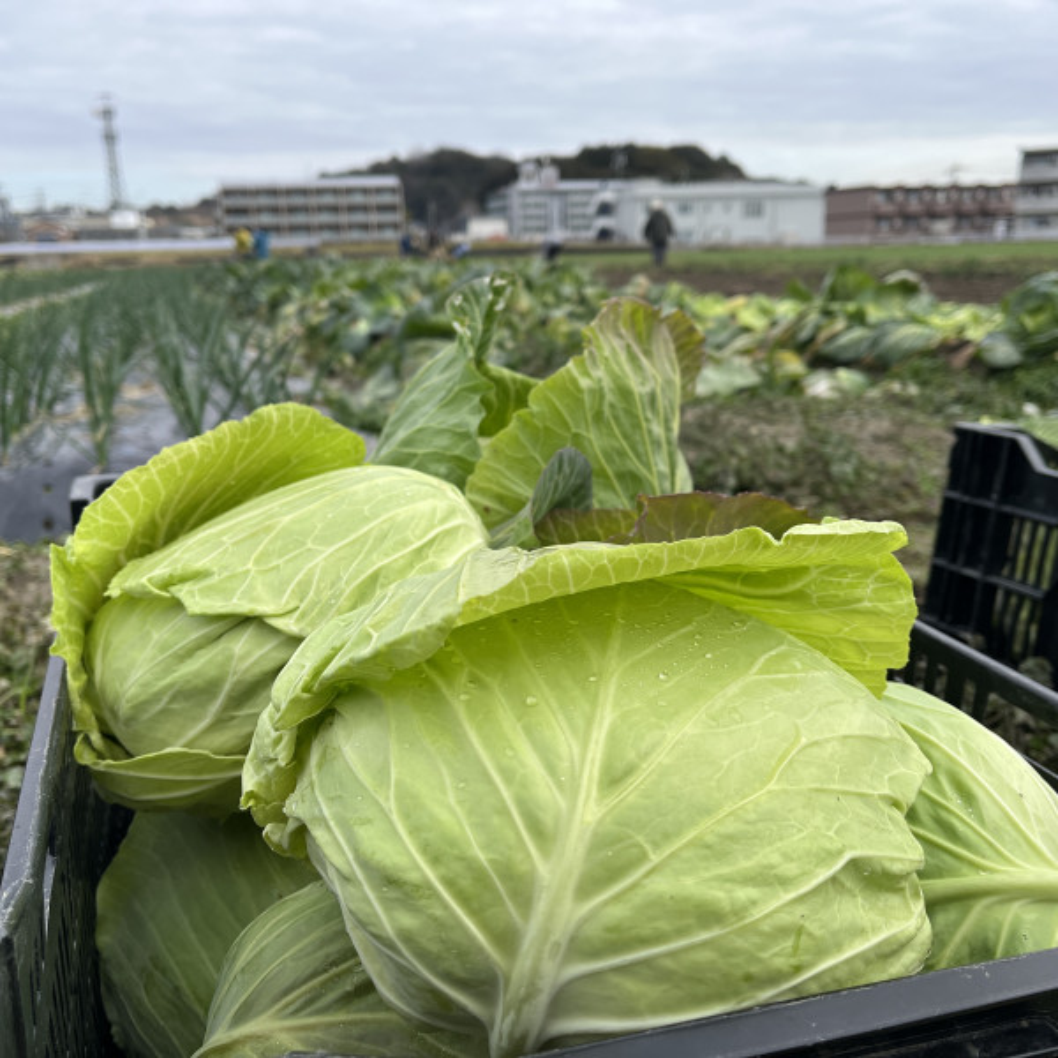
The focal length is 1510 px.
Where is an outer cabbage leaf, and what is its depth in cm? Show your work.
Location: (723, 570)
Edges: (274, 692), (903, 538)
Size in pixels = √((903 - 274)² + (692 - 538)²) = 648 px
Actual size ≈ 22.4 cm
Depth = focal length × actual size / size in pixels = 1510 × 22.4 / 648 = 52.2 cm
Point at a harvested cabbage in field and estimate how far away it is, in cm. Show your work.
Location: (609, 783)
Edges: (249, 804), (926, 762)
Size in pixels = √((926 - 249)² + (804 - 762)²) = 678 px
Actual size ≈ 23.3 cm
Depth = focal length × actual size / size in pixels = 1510 × 23.3 / 678 = 51.9 cm
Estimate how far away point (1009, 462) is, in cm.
54.6
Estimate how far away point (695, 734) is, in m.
0.521
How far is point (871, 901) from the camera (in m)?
0.521
